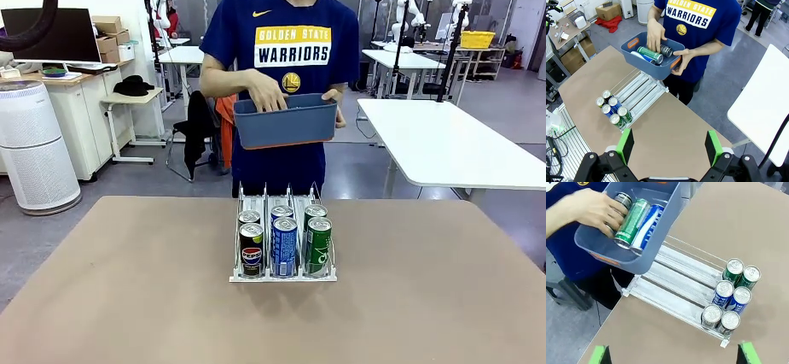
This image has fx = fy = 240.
the dispenser at pixel (671, 277) z distance from camera ... 814 mm
distance from the green can at pixel (633, 223) to the dispenser at pixel (671, 277) ... 287 mm
far object the spot at pixel (746, 199) vs the green can at pixel (633, 223) ... the spot at pixel (746, 199)
the spot at pixel (582, 341) distance from viewpoint ... 1614 mm
distance from camera to the spot at pixel (578, 257) ... 792 mm
distance camera to the spot at pixel (773, 285) ... 783 mm
the spot at pixel (564, 280) camera distance ... 1376 mm
